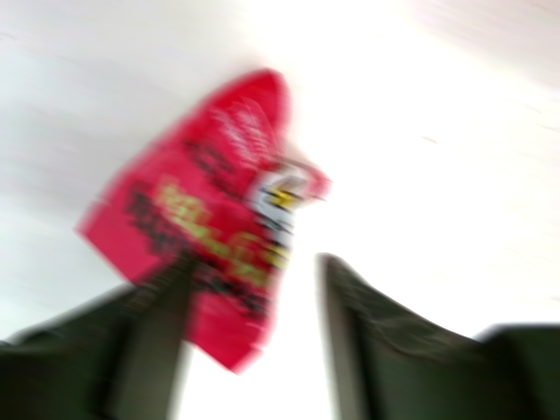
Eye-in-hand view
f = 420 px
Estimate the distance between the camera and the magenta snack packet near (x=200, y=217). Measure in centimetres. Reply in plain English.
The estimated depth of the magenta snack packet near (x=200, y=217) from the camera is 15.1 cm.
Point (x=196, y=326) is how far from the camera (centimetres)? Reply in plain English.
Point (x=196, y=326) is at a depth of 16.1 cm.
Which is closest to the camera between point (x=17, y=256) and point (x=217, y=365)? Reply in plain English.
Of the two, point (x=17, y=256) and point (x=217, y=365), the one nearest the camera is point (x=17, y=256).
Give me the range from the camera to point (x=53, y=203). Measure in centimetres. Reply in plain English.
In camera coordinates, point (x=53, y=203) has a depth of 16.7 cm.
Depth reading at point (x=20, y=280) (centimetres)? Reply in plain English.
The camera's distance to point (x=20, y=280) comes out to 17.9 cm.
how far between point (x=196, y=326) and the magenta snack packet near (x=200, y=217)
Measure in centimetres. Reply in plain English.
In the real scene, point (x=196, y=326) and the magenta snack packet near (x=200, y=217) are separated by 4.4 cm, point to point.
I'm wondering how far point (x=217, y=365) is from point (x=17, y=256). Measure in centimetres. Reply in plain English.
The direct distance between point (x=17, y=256) and point (x=217, y=365) works out to 10.9 cm.
